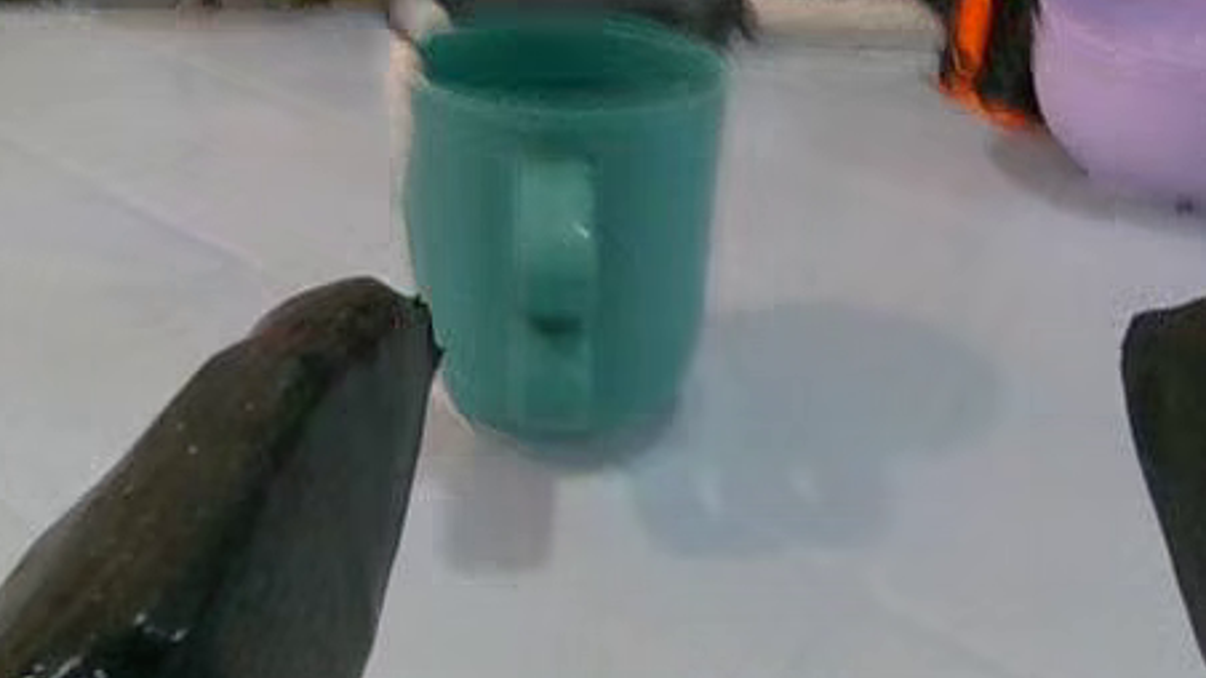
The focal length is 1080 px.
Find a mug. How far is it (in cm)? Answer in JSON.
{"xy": [561, 220], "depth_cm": 22.2}
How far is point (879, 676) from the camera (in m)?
0.224
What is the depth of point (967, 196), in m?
0.469
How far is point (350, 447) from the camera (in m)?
0.079
